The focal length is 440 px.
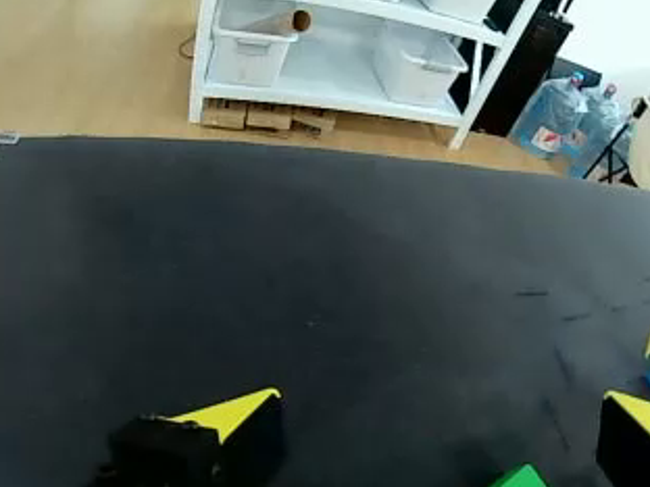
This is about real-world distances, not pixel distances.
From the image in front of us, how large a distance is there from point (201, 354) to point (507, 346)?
0.24 m

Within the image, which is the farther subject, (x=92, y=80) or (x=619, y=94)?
(x=619, y=94)

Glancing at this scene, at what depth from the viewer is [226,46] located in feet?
4.43

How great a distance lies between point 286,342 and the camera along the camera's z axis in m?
0.30

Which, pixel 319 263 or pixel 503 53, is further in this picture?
pixel 503 53

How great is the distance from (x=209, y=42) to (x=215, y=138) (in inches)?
13.38

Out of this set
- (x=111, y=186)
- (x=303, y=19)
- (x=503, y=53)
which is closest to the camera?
(x=111, y=186)

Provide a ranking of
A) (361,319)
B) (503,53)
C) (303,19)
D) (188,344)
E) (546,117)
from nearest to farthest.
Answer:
(188,344) → (361,319) → (303,19) → (503,53) → (546,117)

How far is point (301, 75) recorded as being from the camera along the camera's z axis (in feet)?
5.19

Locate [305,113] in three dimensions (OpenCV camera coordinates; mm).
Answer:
(-90, -491, 1632)

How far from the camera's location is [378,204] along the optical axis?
16.20 inches

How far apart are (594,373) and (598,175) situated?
179.6cm

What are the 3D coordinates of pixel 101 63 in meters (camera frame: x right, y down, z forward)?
(-1.052, -0.766, 1.667)

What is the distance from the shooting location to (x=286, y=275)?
339mm

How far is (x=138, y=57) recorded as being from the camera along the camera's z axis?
1748mm

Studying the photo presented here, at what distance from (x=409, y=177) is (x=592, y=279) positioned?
0.23m

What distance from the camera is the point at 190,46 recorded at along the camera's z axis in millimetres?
1876

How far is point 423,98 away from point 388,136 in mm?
214

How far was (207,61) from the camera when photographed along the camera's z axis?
55.18 inches

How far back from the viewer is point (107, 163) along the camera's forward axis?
36.7 centimetres

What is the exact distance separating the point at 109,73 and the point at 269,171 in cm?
165.5

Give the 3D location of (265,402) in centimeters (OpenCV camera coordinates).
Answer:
(-1.6, 4.0, 10.6)

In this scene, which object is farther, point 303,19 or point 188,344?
point 303,19
